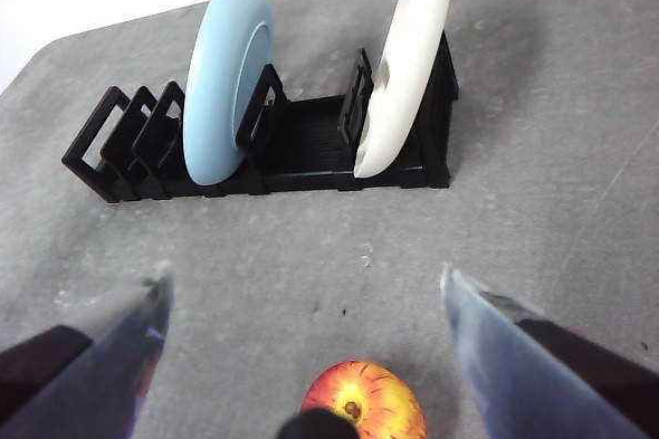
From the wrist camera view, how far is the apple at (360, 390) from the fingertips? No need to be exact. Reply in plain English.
I'd put it at 7 inches.

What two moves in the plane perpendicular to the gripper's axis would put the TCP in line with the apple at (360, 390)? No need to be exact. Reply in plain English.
Move the gripper 1 inch to the right and 6 inches down.

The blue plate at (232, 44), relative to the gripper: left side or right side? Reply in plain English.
I'm going with left.

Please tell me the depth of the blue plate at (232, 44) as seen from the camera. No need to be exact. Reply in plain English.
Depth: 16 inches.

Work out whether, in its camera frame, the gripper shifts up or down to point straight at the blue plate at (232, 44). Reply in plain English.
Move up in the image.

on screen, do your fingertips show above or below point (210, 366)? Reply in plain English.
In the image, the fingertips are above point (210, 366).

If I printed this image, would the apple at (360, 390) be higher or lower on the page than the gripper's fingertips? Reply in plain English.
In the image, the apple at (360, 390) appears lower than the gripper's fingertips.

